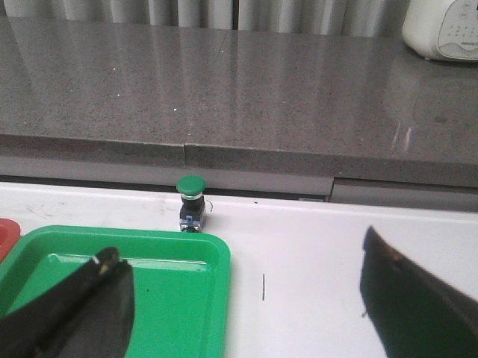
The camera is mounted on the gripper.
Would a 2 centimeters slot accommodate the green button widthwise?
no

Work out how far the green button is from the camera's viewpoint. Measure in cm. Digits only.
48.3

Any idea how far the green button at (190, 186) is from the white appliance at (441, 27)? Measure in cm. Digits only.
66.6

